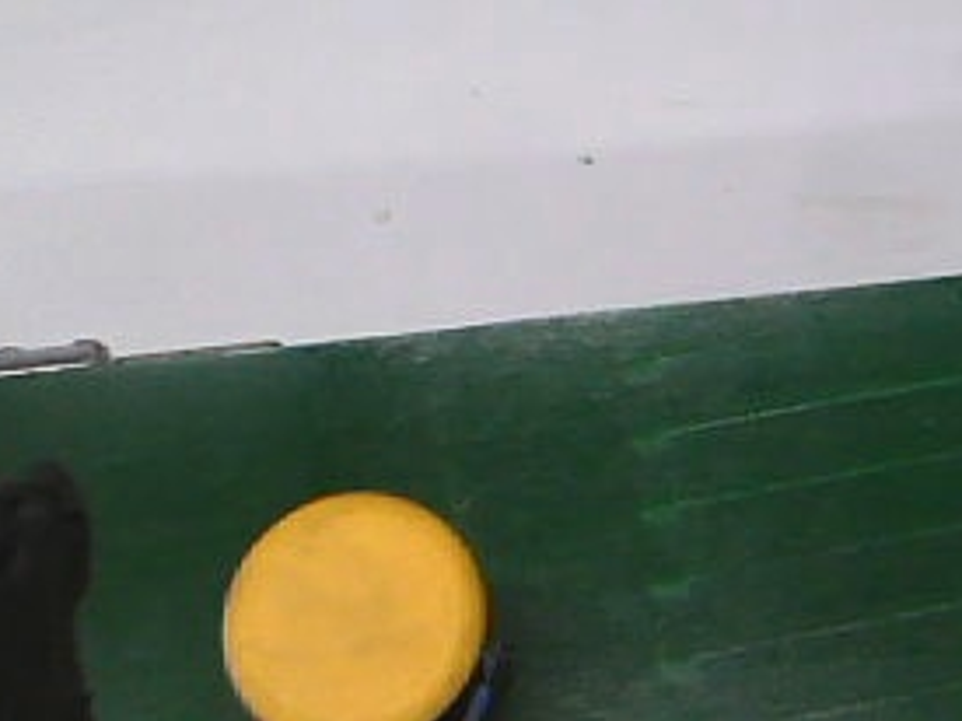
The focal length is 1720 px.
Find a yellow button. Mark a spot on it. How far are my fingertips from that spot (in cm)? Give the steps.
Where the fingertips would meet: at (686, 695), depth ≈ 11.6 cm
Yellow button: at (358, 600), depth ≈ 25.3 cm
Forward = object depth − fingertip depth = 25.3 − 11.6 = 13.7 cm
Right of the fingertips ≈ -4.9 cm
Down from the fingertips ≈ 2.5 cm
Distance = √(forward² + right² + down²) = √(13.7² + (-4.9)² + 2.5²) = 14.8 cm
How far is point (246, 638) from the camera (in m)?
0.25
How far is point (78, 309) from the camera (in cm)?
42.1
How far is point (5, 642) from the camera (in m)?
0.10
